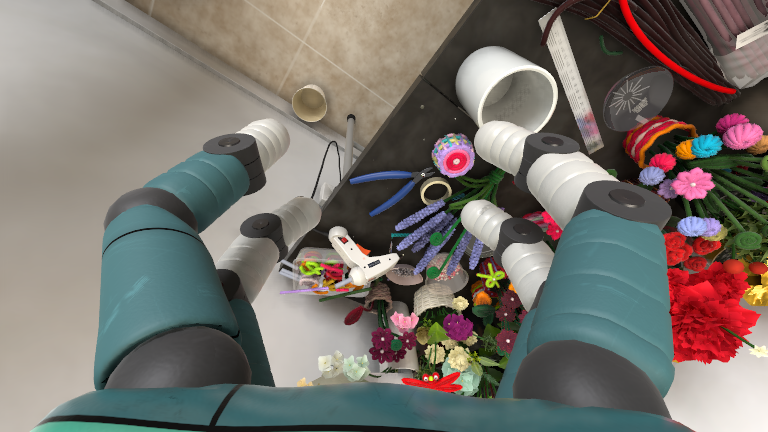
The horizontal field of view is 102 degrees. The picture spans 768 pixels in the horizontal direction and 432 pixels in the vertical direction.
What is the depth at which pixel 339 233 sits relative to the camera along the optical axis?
49.6 centimetres

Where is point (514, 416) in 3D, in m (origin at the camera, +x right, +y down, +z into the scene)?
(0.015, 0.023, 0.035)

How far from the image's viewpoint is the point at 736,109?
1.315ft

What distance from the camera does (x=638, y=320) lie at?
0.153ft

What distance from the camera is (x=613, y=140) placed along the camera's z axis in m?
0.439

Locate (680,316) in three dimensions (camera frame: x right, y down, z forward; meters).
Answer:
(0.388, 0.132, 0.407)

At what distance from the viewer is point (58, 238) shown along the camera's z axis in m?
0.416

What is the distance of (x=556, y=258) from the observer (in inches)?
2.61

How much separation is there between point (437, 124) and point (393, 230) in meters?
0.191

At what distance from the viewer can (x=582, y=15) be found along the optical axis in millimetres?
334

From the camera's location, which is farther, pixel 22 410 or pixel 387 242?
pixel 387 242

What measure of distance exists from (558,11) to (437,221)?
0.282 meters

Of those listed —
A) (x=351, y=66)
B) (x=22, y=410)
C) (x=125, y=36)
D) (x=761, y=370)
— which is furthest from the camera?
(x=351, y=66)

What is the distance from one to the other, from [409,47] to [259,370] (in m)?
1.112

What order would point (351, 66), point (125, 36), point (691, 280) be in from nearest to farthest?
point (691, 280) → point (125, 36) → point (351, 66)

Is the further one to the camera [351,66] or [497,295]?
[351,66]

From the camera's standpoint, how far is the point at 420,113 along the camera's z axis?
1.311 ft

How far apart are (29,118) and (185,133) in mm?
235

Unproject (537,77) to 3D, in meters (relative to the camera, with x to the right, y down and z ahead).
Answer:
(0.154, -0.139, 0.312)

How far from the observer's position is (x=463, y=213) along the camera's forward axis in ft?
0.461

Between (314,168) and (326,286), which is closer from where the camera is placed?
(326,286)

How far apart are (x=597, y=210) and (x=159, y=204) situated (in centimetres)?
10.2

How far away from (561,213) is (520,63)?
10.00 inches
